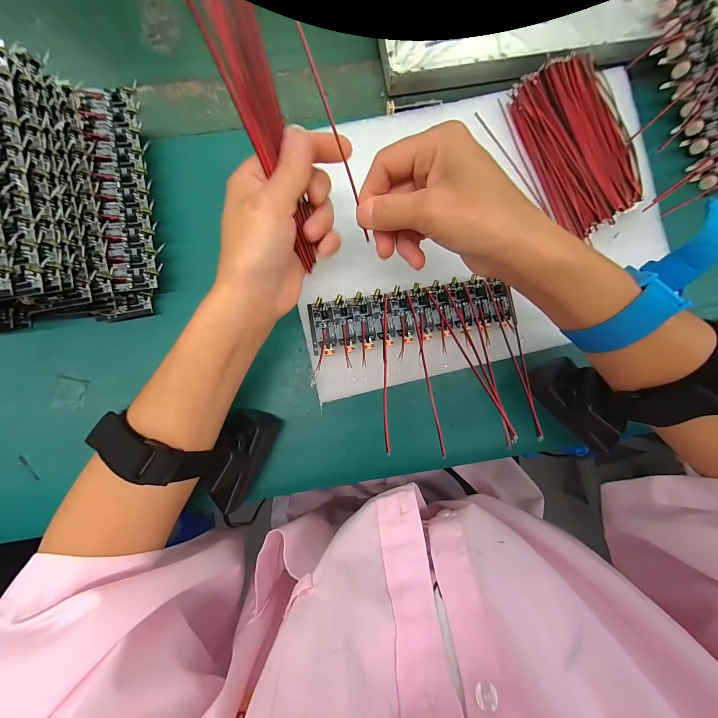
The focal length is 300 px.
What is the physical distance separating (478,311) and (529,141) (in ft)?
0.490

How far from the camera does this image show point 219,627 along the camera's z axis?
21.5cm

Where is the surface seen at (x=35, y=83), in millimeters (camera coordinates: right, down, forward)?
(-219, -187, 206)

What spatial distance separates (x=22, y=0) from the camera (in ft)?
0.888

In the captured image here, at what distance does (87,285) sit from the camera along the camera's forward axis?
21.4 cm

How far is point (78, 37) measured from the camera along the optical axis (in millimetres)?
272

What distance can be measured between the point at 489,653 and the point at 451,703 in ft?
0.093

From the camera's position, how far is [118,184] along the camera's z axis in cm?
23.3

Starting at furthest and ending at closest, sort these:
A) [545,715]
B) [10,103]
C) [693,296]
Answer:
1. [693,296]
2. [10,103]
3. [545,715]

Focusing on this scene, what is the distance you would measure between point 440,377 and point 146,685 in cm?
24.3

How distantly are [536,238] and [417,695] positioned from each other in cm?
23.0

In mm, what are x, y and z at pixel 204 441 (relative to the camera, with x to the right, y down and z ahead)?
(-99, 53, 195)

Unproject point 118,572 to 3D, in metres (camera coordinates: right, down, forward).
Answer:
(-0.140, 0.124, 0.177)

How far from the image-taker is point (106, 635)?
14.8 centimetres

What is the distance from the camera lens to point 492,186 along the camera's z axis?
143mm

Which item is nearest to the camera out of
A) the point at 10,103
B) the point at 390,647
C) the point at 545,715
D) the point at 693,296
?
the point at 545,715

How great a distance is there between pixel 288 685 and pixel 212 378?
156 millimetres

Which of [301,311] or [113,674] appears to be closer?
[113,674]

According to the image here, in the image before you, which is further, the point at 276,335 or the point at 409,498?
the point at 276,335

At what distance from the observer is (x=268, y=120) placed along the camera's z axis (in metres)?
0.165

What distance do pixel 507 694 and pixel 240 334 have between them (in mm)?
224

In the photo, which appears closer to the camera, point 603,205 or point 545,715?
point 545,715

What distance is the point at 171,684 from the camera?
0.149 meters
